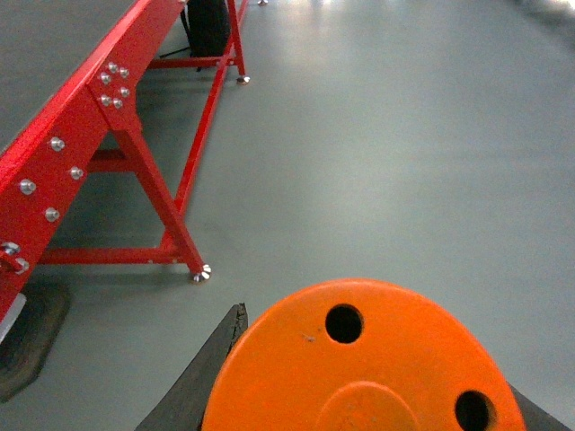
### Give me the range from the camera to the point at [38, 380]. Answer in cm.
110.2 cm

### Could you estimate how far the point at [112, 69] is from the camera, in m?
0.699 m

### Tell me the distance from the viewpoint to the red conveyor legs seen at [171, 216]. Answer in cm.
102.9 cm

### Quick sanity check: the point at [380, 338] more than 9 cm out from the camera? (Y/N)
N

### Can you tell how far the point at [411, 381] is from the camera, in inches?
2.6 in

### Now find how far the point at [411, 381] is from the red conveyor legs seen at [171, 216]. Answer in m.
1.032 m

